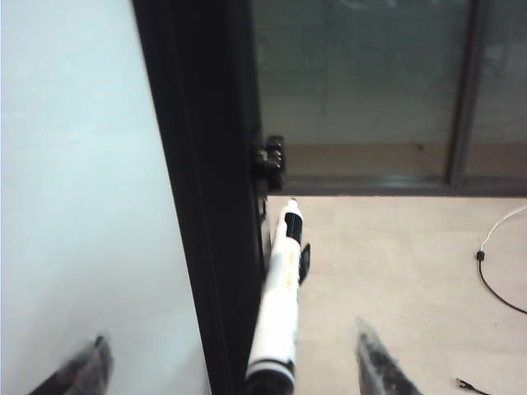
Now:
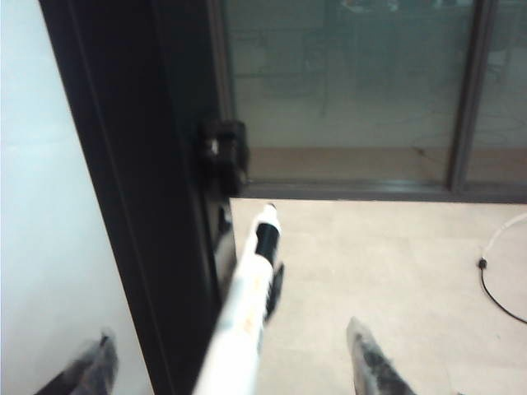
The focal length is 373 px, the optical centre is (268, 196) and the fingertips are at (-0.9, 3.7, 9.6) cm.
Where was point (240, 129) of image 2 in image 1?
[280, 141]
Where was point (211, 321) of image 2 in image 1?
[259, 284]
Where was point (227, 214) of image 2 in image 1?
[267, 205]
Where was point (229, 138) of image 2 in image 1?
[273, 149]
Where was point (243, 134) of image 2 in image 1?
[282, 145]
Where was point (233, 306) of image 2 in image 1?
[276, 271]
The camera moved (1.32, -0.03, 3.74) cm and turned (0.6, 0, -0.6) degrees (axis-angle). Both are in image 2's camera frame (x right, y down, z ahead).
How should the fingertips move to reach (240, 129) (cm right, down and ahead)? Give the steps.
In image 1: (280, 141)
Lens distortion: small
Without the rotation = (280, 141) rotated by (-0.6, 0, 0.6) degrees = (281, 145)
Parallax in x = 281 − 240 = 41 px
Pixels from centre = 281 − 268 = 13 px
Depth = (focal length × move right − pixels from centre × move ahead) ÷ parallax = (373 × 1.32 − 13 × 3.74) ÷ 41 = (492.36 − 48.62) ÷ 41 = 443.74 ÷ 41 = 10.8 cm
Right of the camera = (x − centre x) × depth ÷ focal length = (240 − 268) × 10.8 ÷ 373 = -0.8 cm
Down from the camera = (y − centre y) × depth ÷ focal length = (129 − 196) × 10.8 ÷ 373 = -1.9 cm
Offset = (right, down, depth) − fingertips = (-0.8, -1.9, 10.8) − (-0.9, 3.7, 9.6) = (0.1, -5.6, 1.2) cm
Would the fingertips close on that exact spot? no
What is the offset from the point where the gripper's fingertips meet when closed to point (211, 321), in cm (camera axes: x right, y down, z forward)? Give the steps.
In image 1: (259, 284)
Lens distortion: small
Without the rotation = (259, 284) rotated by (-0.6, 0, 0.6) degrees = (258, 288)
Parallax in x = 258 − 211 = 47 px
Pixels from centre = 258 − 268 = -10 px
Depth = (focal length × move right − pixels from centre × move ahead) ÷ parallax = (373 × 1.32 − (-10) × 3.74) ÷ 47 = (492.36 − (-37.4)) ÷ 47 = 529.76 ÷ 47 = 11.3 cm
Right of the camera = (x − centre x) × depth ÷ focal length = (211 − 268) × 11.3 ÷ 373 = -1.7 cm
Down from the camera = (y − centre y) × depth ÷ focal length = (321 − 196) × 11.3 ÷ 373 = 3.8 cm
Offset = (right, down, depth) − fingertips = (-1.7, 3.8, 11.3) − (-0.9, 3.7, 9.6) = (-0.8, 0.1, 1.7) cm
Would the fingertips close on that exact spot? maybe
